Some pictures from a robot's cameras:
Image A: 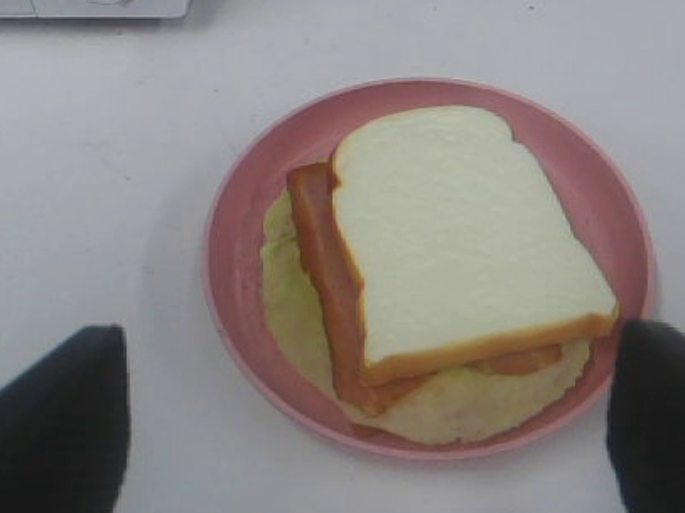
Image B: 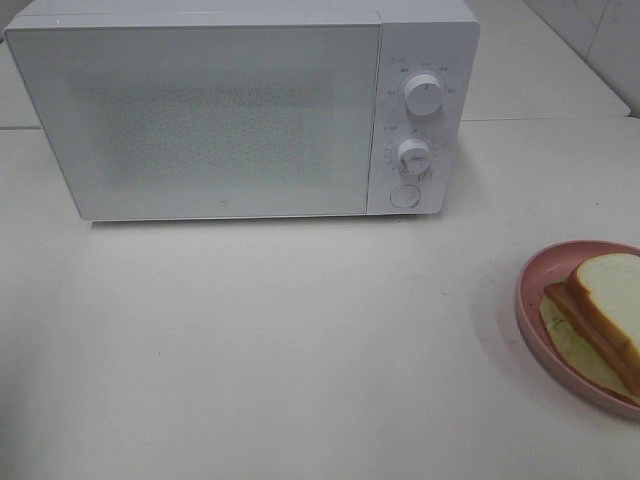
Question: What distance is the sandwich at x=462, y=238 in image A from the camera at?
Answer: about 37.1 cm

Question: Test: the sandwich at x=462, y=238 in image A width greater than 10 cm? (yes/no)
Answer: yes

